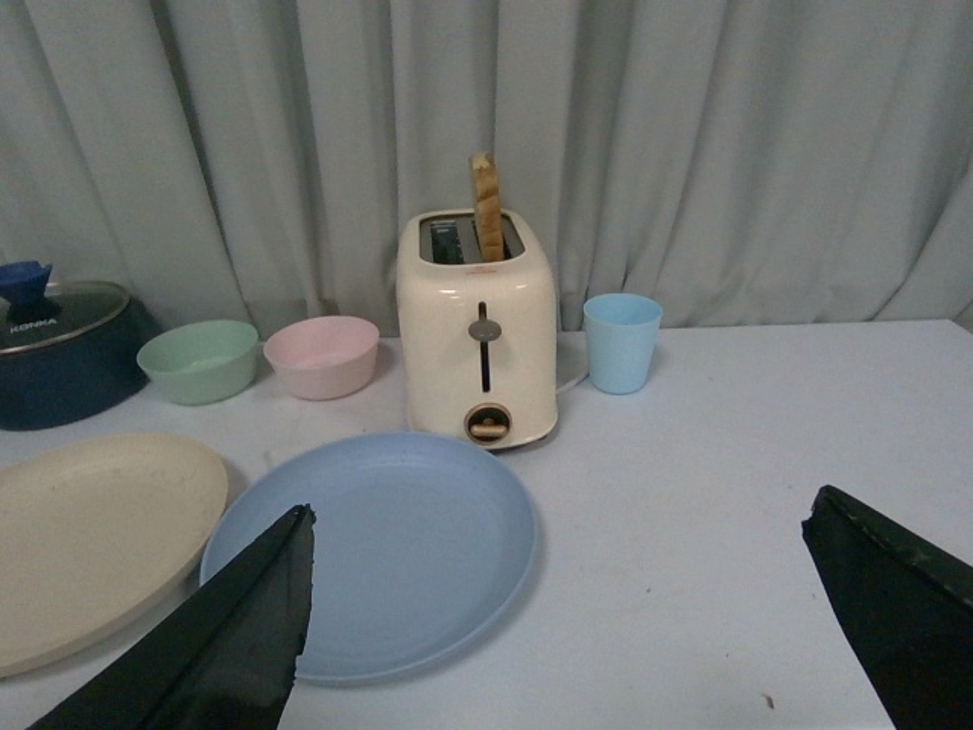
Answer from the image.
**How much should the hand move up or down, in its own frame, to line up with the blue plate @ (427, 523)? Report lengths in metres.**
Shift 0.259 m down.

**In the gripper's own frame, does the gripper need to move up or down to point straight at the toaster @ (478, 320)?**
The gripper should go down.

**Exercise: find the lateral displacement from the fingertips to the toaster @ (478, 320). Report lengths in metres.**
About 0.016 m left.

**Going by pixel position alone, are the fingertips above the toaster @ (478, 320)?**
No.

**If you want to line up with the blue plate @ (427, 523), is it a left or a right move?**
My answer: left.

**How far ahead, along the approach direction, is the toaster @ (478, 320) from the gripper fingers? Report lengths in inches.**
Roughly 13.5 in.

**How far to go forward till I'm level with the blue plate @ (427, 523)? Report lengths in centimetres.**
26.3 cm ahead.

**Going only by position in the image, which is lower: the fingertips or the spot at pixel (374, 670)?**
In the image, the spot at pixel (374, 670) appears lower than the fingertips.

